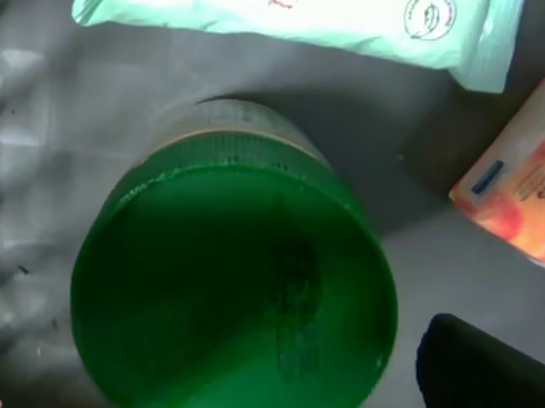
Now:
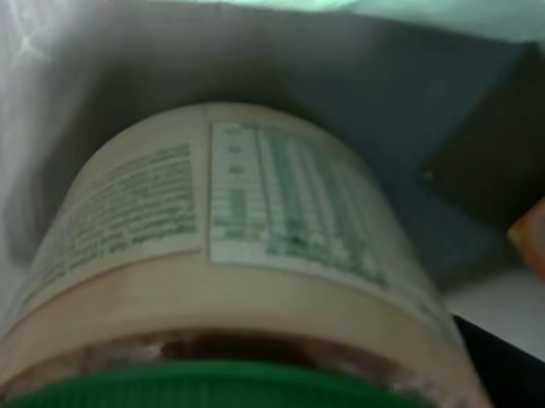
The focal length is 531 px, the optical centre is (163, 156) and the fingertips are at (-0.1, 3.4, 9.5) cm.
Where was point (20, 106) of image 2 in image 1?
[163, 102]
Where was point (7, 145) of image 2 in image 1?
[148, 127]
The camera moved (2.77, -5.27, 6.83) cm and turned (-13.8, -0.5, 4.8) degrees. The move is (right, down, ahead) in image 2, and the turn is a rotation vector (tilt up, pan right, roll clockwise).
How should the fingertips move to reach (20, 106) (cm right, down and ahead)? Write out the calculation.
Same point in image 1: (163, 102)
Lens distortion: small
With the camera's turn undone = (163, 102) rotated by (13.8, 0.5, -4.8) degrees = (157, -33)
Shift in y = -33 - 106 = -139 px
Pixels from centre = -33 - 156 = -189 px
Depth = (focal length * move down - pixels from centre * move ahead) / shift = (531 * (-5.27) - (-189) * 6.83) / (-139) = (-2798.37 - (-1290.87)) / (-139) = -1507.5 / (-139) = 10.8 cm
Right of the camera = (x - centre x) * depth / focal length = (20 - 163) * 10.8 / 531 = -2.9 cm
Down from the camera = (y - centre y) * depth / focal length = (106 - 156) * 10.8 / 531 = -1.0 cm
From the fingertips = (right, down, depth) - fingertips = (-2.9, -1.0, 10.8) - (-0.1, 3.4, 9.5) = (-2.8, -4.4, 1.3) cm
Between the fingers? no
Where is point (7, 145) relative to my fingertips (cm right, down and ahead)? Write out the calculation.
Same point in image 1: (148, 127)
Lens distortion: small
With the camera's turn undone = (148, 127) rotated by (13.8, 0.5, -4.8) degrees = (144, -4)
Shift in y = -4 - 145 = -149 px
Pixels from centre = -4 - 156 = -160 px
Depth = (focal length * move down - pixels from centre * move ahead) / shift = (531 * (-5.27) - (-160) * 6.83) / (-149) = (-2798.37 - (-1092.8)) / (-149) = -1705.57 / (-149) = 11.4 cm
Right of the camera = (x - centre x) * depth / focal length = (7 - 163) * 11.4 / 531 = -3.3 cm
Down from the camera = (y - centre y) * depth / focal length = (145 - 156) * 11.4 / 531 = -0.2 cm
From the fingertips = (right, down, depth) - fingertips = (-3.3, -0.2, 11.4) - (-0.1, 3.4, 9.5) = (-3.2, -3.6, 1.9) cm
Between the fingers? no
